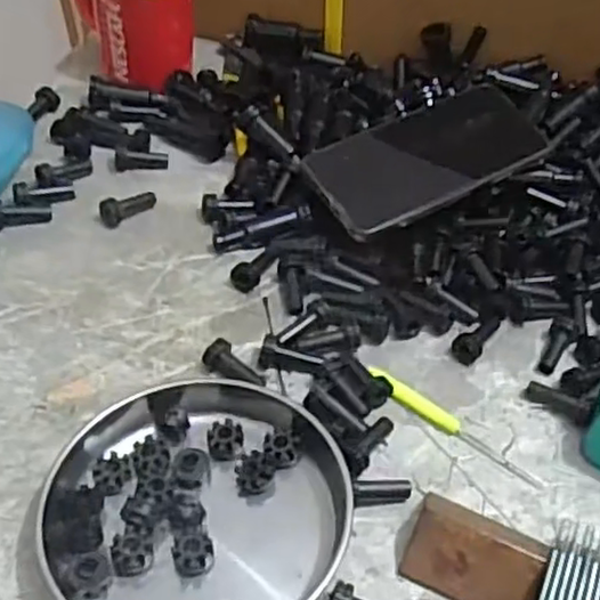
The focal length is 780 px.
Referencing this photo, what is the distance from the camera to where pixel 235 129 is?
1.955 feet

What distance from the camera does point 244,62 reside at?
26.86 inches

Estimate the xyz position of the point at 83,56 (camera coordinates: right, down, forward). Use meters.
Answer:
(-0.181, -0.204, 0.664)

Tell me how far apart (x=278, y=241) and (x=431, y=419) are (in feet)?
0.53

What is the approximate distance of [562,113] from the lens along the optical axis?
595 mm

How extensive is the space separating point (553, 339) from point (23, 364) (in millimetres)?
315

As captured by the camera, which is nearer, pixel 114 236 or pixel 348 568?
pixel 348 568

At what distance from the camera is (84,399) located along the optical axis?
430 millimetres

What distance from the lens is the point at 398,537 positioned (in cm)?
38.8

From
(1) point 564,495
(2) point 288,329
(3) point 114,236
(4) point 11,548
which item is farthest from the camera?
(3) point 114,236

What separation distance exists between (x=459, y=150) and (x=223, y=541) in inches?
12.29

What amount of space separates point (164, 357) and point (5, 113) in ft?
0.76

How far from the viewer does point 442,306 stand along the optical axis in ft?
1.60

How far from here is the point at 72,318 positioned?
469 mm

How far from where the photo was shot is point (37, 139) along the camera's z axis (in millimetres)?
581

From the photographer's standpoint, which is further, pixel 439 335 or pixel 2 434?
pixel 439 335

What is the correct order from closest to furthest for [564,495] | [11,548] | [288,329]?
[11,548], [564,495], [288,329]

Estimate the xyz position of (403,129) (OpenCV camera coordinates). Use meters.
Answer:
(0.074, -0.122, 0.553)

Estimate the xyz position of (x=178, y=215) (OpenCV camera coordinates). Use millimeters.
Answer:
(-83, -58, 539)

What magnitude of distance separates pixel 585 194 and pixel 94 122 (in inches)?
14.57

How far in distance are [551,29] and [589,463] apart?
0.40 m

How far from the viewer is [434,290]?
0.49 meters
